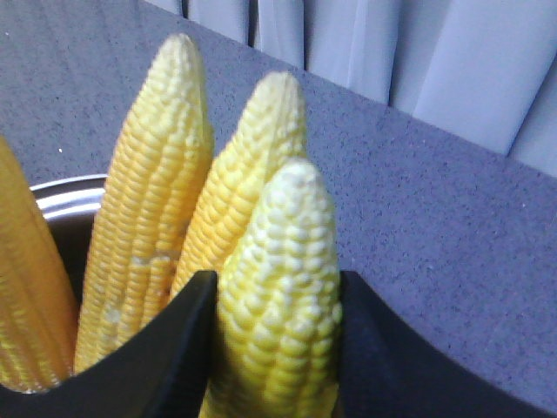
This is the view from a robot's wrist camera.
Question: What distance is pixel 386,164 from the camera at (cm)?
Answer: 43.6 cm

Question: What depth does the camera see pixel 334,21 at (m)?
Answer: 0.482 m

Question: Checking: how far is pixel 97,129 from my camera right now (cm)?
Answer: 48.0 cm

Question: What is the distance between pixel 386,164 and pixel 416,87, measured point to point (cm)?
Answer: 9.3 cm

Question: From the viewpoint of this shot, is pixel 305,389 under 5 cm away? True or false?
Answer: false

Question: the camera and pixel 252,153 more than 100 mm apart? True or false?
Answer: true

